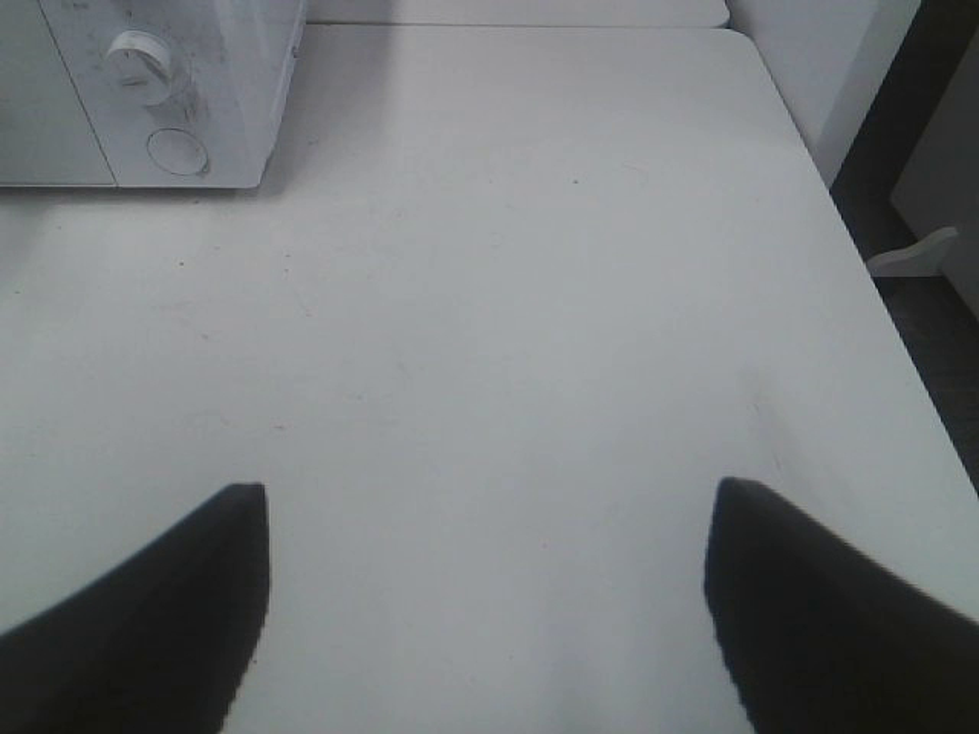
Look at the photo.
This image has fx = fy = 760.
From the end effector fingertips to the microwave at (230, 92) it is 407 millimeters.
